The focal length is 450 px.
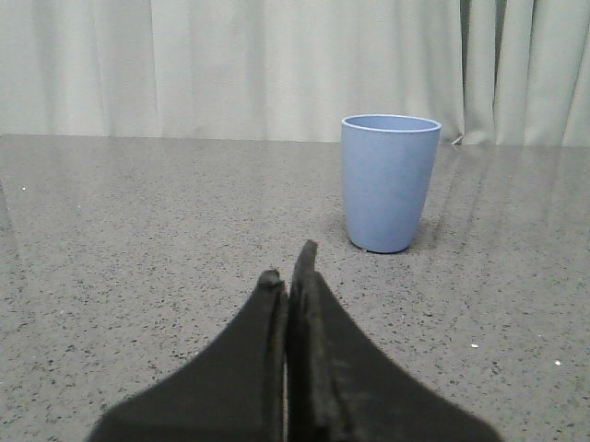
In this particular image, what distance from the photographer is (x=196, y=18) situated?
0.714 m

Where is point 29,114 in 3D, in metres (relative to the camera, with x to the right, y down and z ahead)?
(-0.451, -0.146, 0.773)

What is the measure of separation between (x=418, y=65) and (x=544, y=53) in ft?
0.688

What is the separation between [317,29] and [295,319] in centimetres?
69.0

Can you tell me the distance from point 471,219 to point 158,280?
30.8 cm

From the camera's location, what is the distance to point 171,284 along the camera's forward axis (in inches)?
12.83

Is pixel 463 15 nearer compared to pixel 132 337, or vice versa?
pixel 132 337

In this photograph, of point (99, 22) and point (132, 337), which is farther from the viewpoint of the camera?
point (99, 22)

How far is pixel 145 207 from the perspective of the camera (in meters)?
0.473

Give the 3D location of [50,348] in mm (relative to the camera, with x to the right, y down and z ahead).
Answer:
(-138, 83, 256)

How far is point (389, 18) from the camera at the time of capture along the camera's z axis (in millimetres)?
719

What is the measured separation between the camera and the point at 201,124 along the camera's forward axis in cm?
77.8

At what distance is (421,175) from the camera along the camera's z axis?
1.154ft

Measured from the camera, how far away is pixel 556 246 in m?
0.400

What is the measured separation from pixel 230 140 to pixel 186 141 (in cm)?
7.5

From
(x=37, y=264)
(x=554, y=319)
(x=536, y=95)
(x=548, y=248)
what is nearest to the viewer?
(x=554, y=319)

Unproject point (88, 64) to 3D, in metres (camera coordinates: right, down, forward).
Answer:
(-0.338, -0.221, 0.741)

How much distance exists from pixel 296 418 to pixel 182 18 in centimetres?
73.2

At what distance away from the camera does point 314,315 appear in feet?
0.308

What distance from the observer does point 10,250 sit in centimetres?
37.4

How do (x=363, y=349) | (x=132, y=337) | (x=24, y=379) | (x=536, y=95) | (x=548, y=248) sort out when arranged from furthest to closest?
(x=536, y=95) → (x=548, y=248) → (x=132, y=337) → (x=24, y=379) → (x=363, y=349)

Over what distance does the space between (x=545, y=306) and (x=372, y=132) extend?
0.168 metres

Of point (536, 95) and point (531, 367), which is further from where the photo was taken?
point (536, 95)
